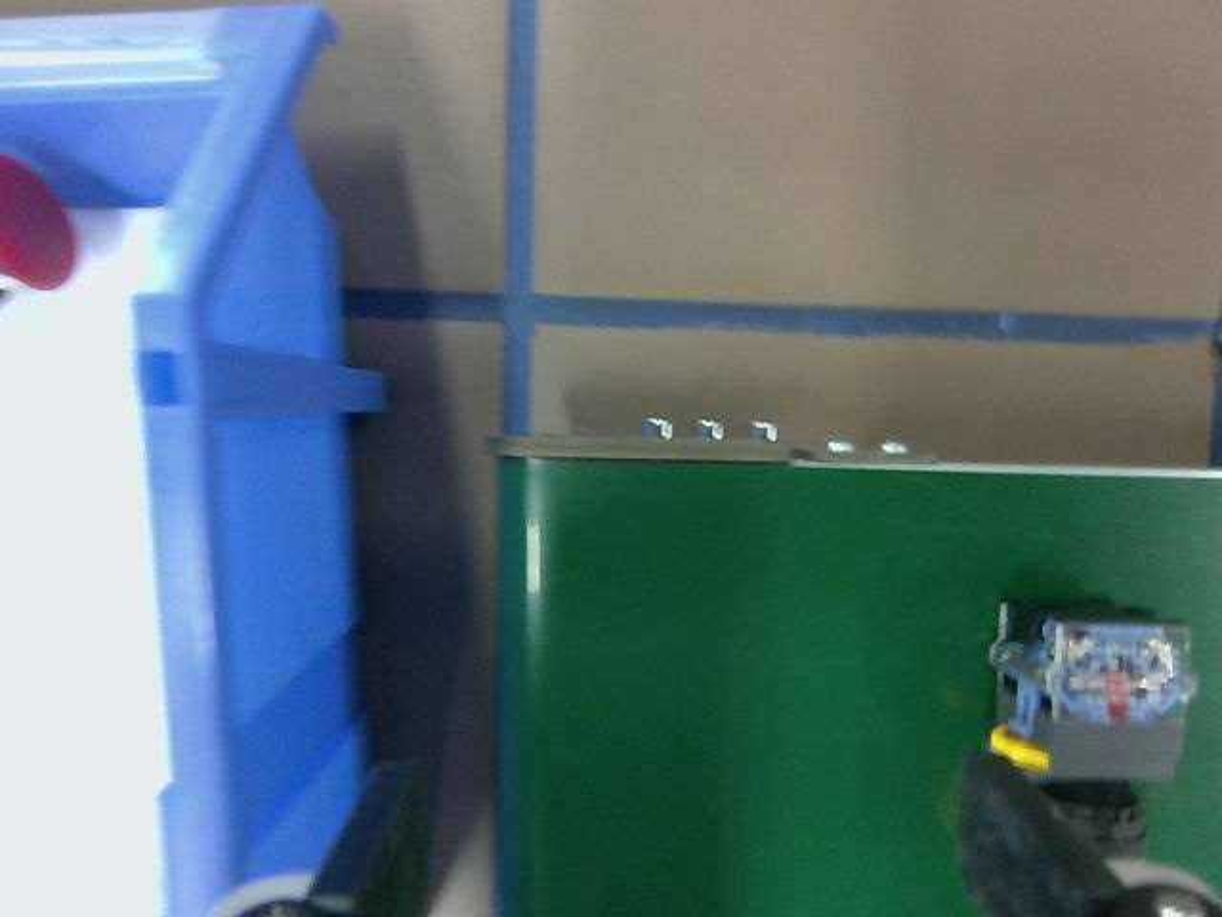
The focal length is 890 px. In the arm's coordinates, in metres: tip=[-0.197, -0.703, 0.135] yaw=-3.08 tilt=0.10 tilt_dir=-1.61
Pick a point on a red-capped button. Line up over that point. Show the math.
Red-capped button: pixel (35, 230)
Spot straight below the gripper: (662, 672)
Offset right in the image ≈ -0.172 m
Offset up in the image ≈ 0.125 m
Image right, in the arm's axes = (cos(yaw), sin(yaw)) = (cos(-3.08), sin(-3.08)) = (-0.998, -0.062)
Image up, in the arm's axes = (-sin(yaw), cos(yaw)) = (0.062, -0.998)
Move = offset right · image right + offset up · image up = -0.172 · (-0.998, -0.062) + 0.125 · (0.062, -0.998) = (0.179, -0.114) m
Goal = tip + move = (-0.197, -0.703) + (0.179, -0.114) = (-0.018, -0.817) m
Length of the move = √(0.179² + (-0.114)²) = 0.212 m
Lined up already (within 0.02 m)? 0.212 ≥ 0.02, so no
